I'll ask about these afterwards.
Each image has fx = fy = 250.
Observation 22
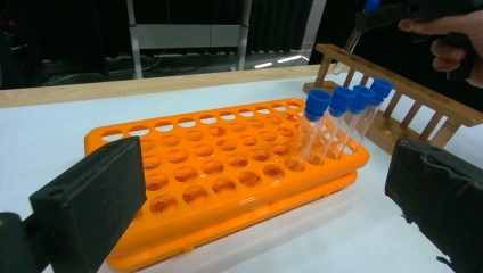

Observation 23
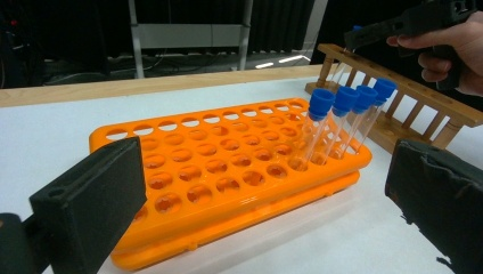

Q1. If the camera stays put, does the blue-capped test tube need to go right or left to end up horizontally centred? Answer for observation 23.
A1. Left

